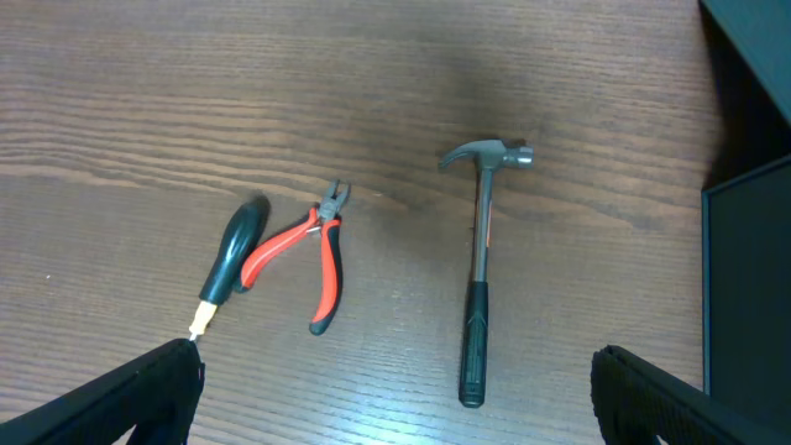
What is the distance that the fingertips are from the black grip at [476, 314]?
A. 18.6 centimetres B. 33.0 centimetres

A

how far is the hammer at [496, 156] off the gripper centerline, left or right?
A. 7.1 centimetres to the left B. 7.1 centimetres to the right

B

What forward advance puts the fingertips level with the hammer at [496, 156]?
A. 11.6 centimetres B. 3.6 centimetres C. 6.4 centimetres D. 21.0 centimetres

D

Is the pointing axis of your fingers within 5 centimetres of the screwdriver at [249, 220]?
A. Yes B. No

B

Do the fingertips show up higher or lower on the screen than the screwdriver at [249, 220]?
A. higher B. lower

B

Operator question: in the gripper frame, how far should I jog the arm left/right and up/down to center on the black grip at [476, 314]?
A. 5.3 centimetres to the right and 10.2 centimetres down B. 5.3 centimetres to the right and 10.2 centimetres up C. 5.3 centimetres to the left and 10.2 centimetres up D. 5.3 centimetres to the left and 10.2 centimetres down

A

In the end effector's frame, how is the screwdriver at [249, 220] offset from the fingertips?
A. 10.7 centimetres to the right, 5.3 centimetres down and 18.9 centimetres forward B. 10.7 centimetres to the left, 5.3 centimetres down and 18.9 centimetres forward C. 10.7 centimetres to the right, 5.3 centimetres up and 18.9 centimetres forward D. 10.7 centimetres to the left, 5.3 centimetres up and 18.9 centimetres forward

B

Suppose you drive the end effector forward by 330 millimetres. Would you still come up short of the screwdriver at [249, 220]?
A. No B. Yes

A

